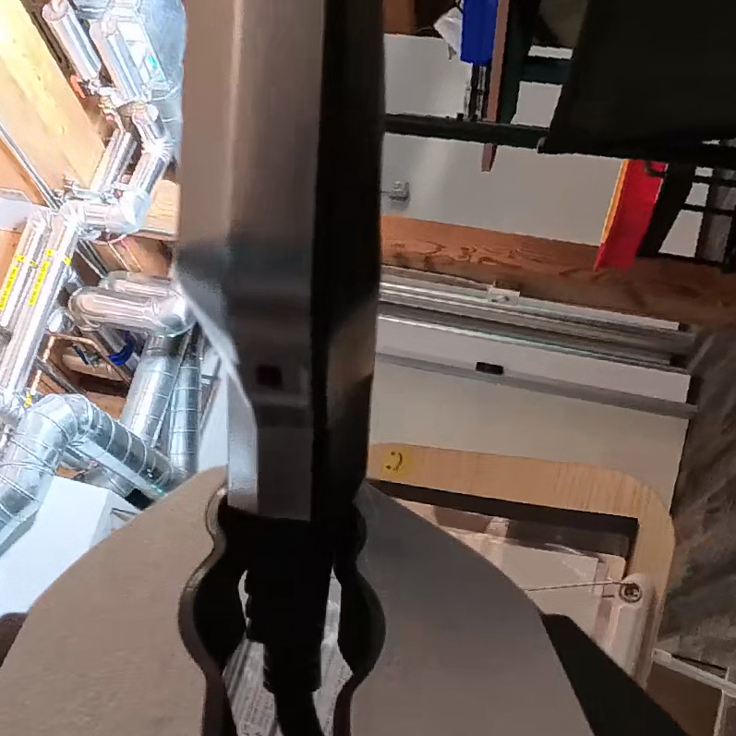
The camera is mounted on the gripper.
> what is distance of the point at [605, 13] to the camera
Around 43.1 inches.
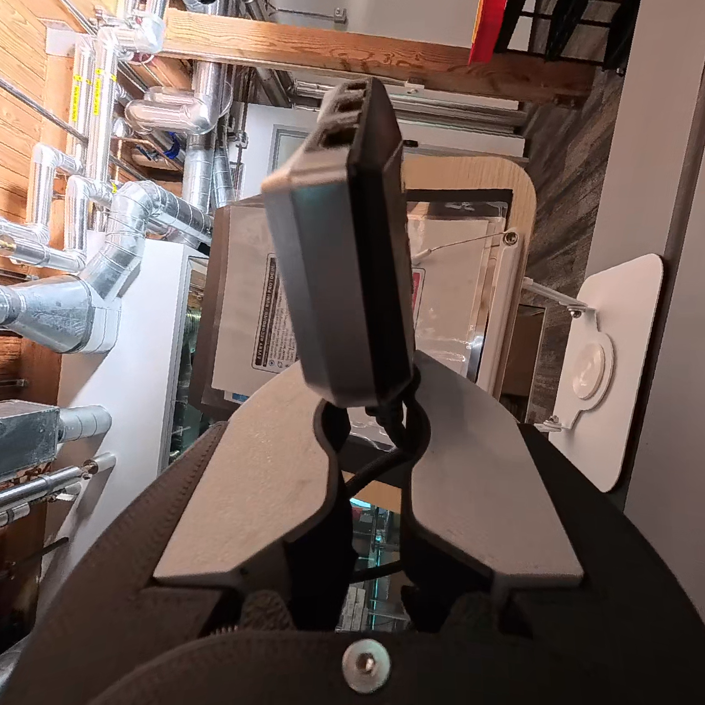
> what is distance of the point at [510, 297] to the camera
Around 13.6 inches.
